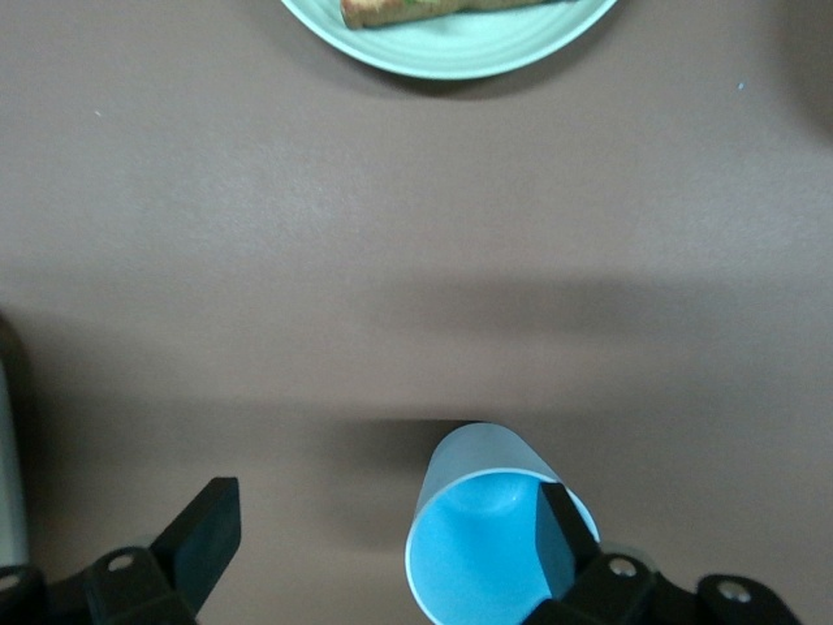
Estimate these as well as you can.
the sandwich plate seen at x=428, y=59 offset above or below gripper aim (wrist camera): 179 mm up
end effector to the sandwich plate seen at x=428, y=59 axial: 92 mm
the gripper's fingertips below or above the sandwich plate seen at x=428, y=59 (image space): below
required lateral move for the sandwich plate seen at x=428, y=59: right
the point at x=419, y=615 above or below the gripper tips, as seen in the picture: below
